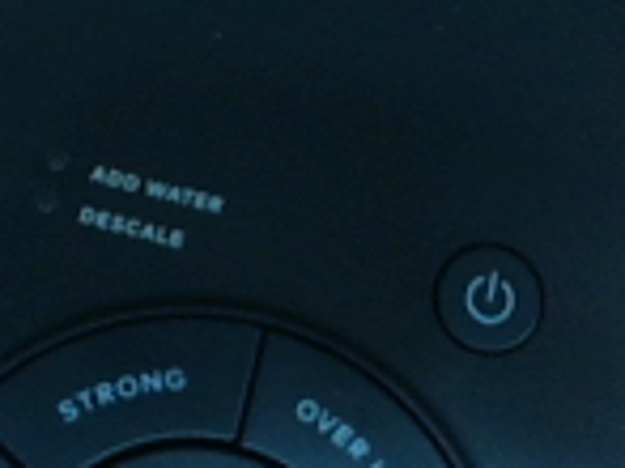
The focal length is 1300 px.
**Question:** Estimate the distance from the camera to the spot at pixel (x=537, y=95). Measure in centimeters. Use a full sentence.
**Answer:** The spot at pixel (x=537, y=95) is at a depth of 15.0 centimeters.

**Question:** Guess how far the spot at pixel (x=244, y=342) is from the lens. Measure in centimeters. Use a full sentence.
**Answer:** The spot at pixel (x=244, y=342) is at a depth of 14.0 centimeters.

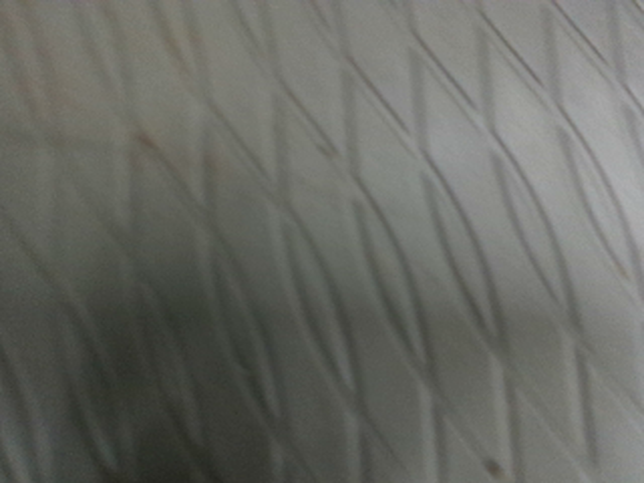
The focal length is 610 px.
**Question:** Estimate the distance from the camera to the spot at pixel (x=170, y=115). Measure in centimeters. Use a full sentence.
**Answer:** The spot at pixel (x=170, y=115) is at a depth of 8.1 centimeters.

**Question:** Guess how far the spot at pixel (x=320, y=53) is from the lens. Measure in centimeters. Use a full sentence.
**Answer:** The spot at pixel (x=320, y=53) is at a depth of 8.4 centimeters.

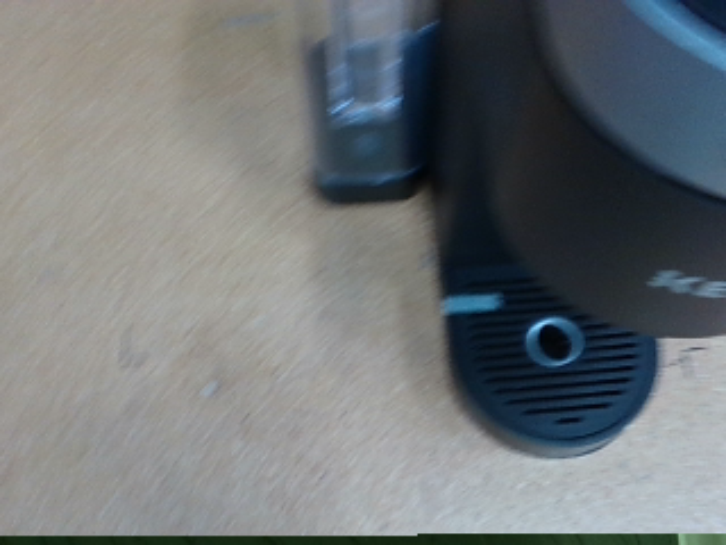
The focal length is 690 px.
**Question:** Estimate the distance from the camera to the spot at pixel (x=157, y=185). Measure in centimeters. Use a full sentence.
**Answer:** The spot at pixel (x=157, y=185) is at a depth of 47.8 centimeters.

**Question:** Guess how far the spot at pixel (x=604, y=375) is from the lens. Measure in centimeters. Use a full sentence.
**Answer:** The spot at pixel (x=604, y=375) is at a depth of 38.5 centimeters.

